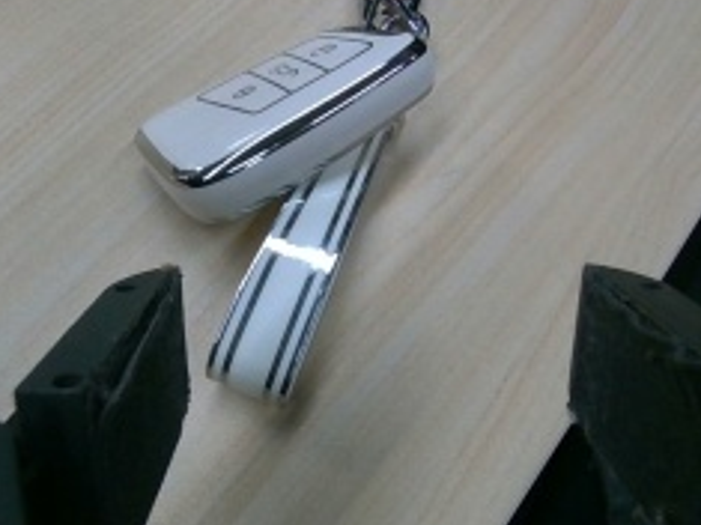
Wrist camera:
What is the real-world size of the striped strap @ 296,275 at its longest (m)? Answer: I'd say 0.055 meters.
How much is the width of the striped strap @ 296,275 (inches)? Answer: My estimate is 0.6 inches.
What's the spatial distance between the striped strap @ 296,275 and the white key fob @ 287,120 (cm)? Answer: I'd say 3.3 centimeters.
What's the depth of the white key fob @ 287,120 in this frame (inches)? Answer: About 5.4 inches from the camera.
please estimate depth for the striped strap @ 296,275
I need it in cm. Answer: About 13.5 centimeters from the camera.
